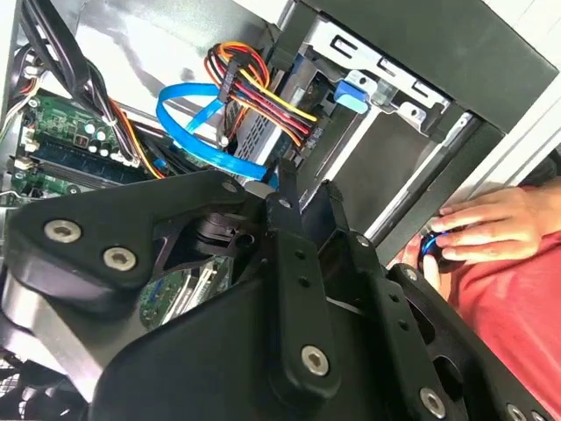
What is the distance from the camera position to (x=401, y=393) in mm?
66

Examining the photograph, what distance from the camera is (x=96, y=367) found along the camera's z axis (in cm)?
6.2

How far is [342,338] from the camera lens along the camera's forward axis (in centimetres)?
8.0

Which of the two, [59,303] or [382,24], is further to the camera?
[382,24]

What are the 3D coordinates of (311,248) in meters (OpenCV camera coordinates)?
(0.009, 0.011, 0.095)

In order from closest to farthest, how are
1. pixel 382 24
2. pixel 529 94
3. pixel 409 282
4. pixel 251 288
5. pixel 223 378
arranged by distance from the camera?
1. pixel 223 378
2. pixel 251 288
3. pixel 409 282
4. pixel 382 24
5. pixel 529 94

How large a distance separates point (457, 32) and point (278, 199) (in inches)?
4.10

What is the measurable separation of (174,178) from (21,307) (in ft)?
0.158

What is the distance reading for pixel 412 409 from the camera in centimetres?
6.3

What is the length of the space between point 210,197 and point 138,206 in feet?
0.080

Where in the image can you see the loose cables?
[263, 87]

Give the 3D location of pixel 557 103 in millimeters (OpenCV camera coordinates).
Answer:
(298, -113, 367)

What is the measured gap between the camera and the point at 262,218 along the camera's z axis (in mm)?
113

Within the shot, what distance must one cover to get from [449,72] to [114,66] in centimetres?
26.1

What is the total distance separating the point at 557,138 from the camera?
393 millimetres

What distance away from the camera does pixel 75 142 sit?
30.4 cm

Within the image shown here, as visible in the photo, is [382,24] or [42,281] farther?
[382,24]

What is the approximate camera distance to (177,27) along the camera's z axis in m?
0.279
